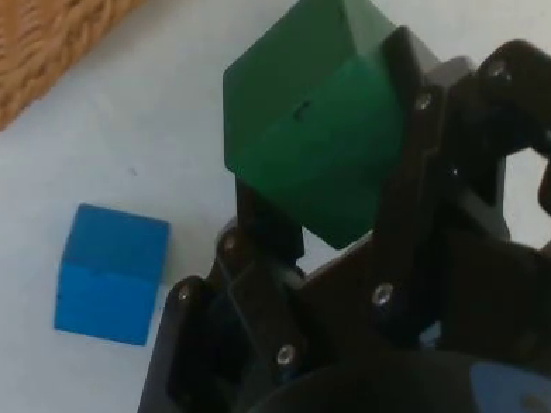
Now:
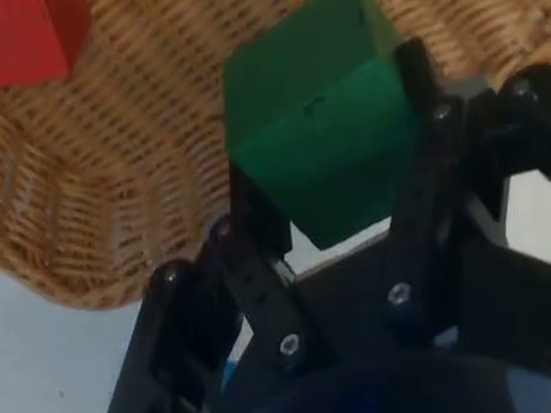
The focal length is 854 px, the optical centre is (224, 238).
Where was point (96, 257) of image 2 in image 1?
out of view
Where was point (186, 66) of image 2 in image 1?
out of view
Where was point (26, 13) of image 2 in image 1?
out of view
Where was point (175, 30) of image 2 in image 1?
out of view
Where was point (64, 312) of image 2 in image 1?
out of view
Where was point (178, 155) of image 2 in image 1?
out of view
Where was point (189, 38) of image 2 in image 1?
out of view
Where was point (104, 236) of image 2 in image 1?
out of view
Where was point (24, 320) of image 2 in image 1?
out of view
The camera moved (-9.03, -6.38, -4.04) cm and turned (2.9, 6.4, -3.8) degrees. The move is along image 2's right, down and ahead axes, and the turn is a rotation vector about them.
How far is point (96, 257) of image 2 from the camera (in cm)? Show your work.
In image 1: out of view, so can't triangulate
Depth by eye ≈ 39.4 cm
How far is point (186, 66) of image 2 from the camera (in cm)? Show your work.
In image 1: out of view, so can't triangulate
Depth by eye ≈ 36.6 cm
